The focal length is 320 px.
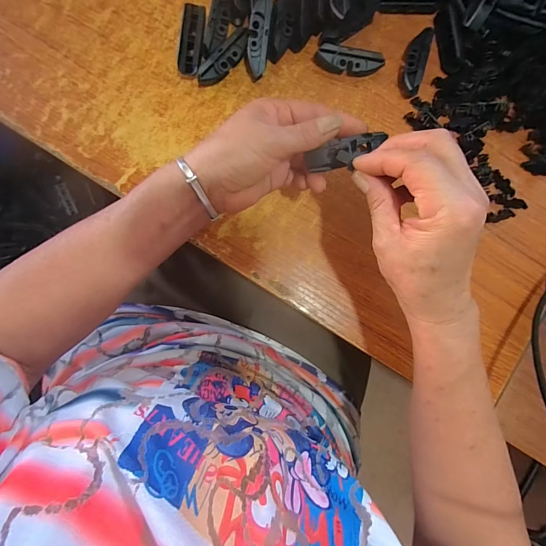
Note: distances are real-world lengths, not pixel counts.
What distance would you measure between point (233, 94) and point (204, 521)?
1.183 feet

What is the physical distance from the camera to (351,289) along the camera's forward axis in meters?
0.34

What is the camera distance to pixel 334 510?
22.0cm

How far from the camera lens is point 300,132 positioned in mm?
244

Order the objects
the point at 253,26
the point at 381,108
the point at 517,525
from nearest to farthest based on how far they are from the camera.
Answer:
the point at 517,525 → the point at 253,26 → the point at 381,108

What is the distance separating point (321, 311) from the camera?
338 mm

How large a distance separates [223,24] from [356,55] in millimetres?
140

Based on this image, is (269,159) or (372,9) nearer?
(269,159)

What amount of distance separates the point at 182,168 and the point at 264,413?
0.22m

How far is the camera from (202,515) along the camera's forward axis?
0.622ft

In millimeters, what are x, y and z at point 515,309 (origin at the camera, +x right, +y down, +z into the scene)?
(265, 39, 351)

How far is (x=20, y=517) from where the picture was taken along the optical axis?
150 mm

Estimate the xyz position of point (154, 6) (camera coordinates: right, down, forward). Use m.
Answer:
(-0.125, -0.281, 0.330)

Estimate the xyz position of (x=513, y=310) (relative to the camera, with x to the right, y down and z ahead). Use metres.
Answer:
(0.263, 0.040, 0.351)

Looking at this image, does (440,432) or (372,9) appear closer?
(440,432)

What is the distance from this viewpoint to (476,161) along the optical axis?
1.135ft

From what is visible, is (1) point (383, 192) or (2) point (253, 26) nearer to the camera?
(1) point (383, 192)

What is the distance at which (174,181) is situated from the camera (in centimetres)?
24.2

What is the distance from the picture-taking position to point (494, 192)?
13.55 inches

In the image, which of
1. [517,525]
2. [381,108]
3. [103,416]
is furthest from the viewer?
[381,108]

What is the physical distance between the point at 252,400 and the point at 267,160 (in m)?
0.21

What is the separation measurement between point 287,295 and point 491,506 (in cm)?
22.6

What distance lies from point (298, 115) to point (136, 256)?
0.17 m
